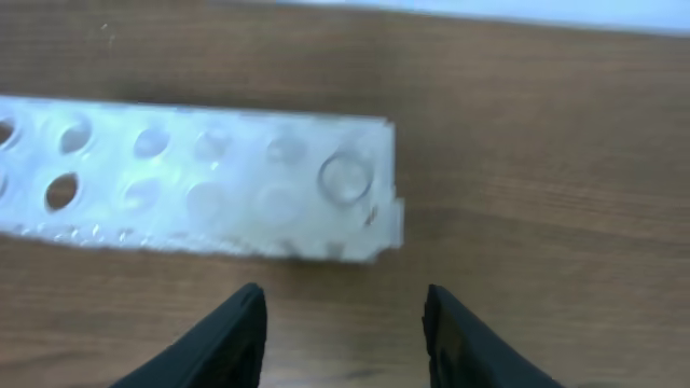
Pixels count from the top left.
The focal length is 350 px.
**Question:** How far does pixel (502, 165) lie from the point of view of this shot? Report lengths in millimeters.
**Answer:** 249 millimetres

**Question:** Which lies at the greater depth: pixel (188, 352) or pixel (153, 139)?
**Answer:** pixel (153, 139)

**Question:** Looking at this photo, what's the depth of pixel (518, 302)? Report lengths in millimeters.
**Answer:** 224 millimetres

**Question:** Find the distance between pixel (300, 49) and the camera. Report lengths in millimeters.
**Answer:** 263 millimetres

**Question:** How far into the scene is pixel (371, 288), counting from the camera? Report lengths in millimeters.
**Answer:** 223 millimetres

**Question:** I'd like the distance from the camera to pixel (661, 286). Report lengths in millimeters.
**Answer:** 230 millimetres

